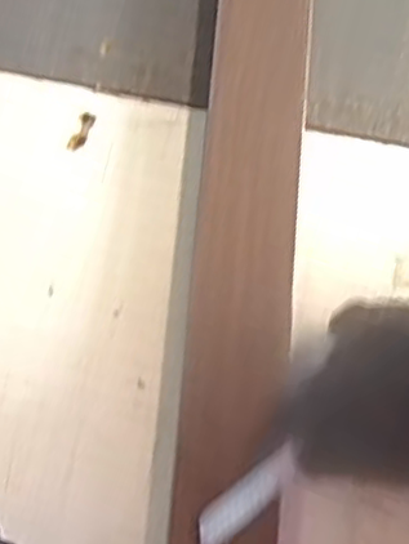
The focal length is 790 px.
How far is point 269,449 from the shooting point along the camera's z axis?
45.0 centimetres

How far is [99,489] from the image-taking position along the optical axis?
0.467 meters

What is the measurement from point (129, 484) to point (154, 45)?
10.66 inches

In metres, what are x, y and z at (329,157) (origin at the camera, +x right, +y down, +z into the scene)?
(0.078, -0.072, 0.503)

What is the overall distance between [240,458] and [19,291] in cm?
16.0

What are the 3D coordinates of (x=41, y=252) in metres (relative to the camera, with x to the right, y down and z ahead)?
(-0.100, -0.012, 0.481)

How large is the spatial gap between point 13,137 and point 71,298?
0.109 m

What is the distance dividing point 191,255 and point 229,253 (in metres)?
0.023

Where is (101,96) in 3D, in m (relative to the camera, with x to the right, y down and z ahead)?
(-0.066, -0.113, 0.496)

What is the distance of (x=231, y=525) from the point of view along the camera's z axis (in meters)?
0.447

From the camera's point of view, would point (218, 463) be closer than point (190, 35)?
Yes

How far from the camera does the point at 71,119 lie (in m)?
0.494

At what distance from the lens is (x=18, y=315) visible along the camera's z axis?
1.553ft

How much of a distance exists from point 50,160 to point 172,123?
0.264 feet

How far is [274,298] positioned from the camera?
477mm

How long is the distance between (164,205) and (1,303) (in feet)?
0.379

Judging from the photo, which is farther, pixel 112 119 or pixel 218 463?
pixel 112 119

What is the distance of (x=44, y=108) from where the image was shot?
493 millimetres

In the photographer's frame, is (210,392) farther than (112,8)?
No

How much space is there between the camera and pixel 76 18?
19.94 inches

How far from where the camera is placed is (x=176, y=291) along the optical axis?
0.481m
